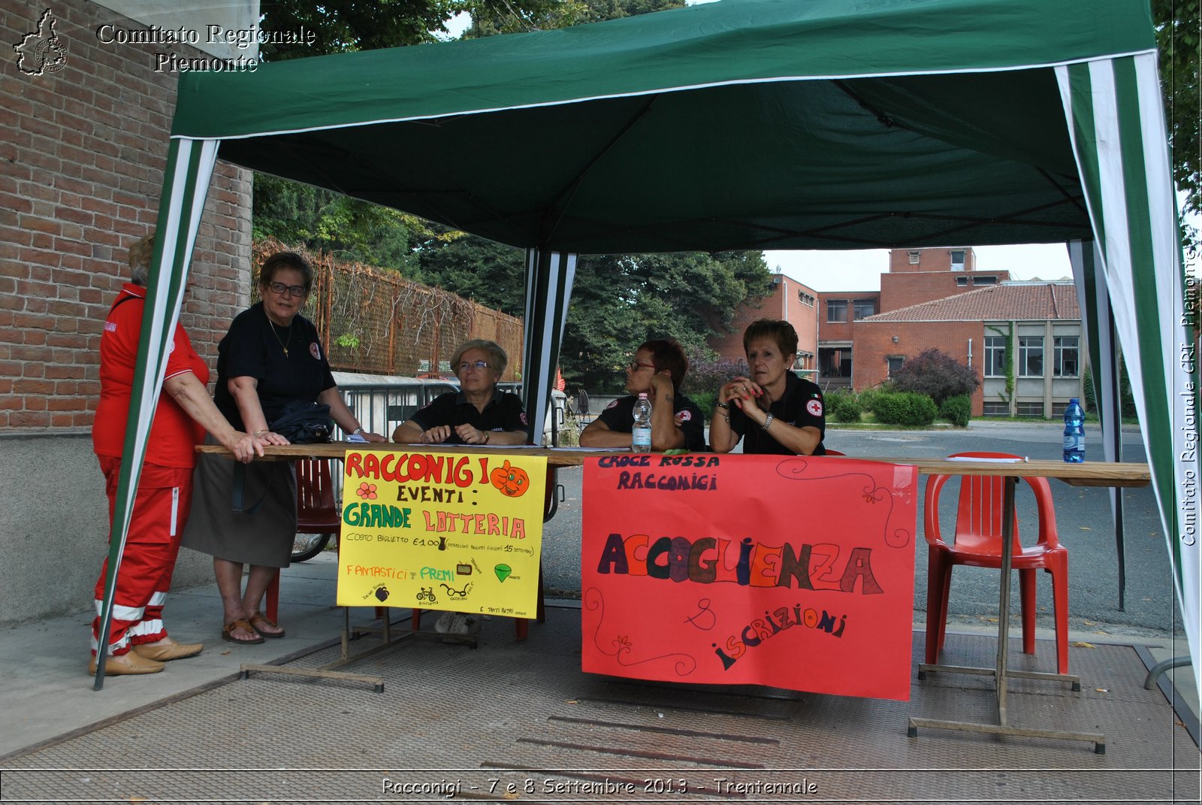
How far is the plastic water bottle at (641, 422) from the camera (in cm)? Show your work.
Edges: (643, 392), (641, 453)
Physical span: about 27.0 cm
Apparent span = sqrt((643 - 641)^2 + (453 - 392)^2) = 61 px
Focal length: about 900 px
Depth = focal length * physical span / apparent span = 900 * 27.0 / 61 = 398.4 cm
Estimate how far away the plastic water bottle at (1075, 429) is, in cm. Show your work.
Edges: (1074, 397), (1074, 462)
Physical span: about 28.2 cm
Apparent span = 462 - 397 = 65 px
Depth = focal length * physical span / apparent span = 900 * 28.2 / 65 = 390.5 cm
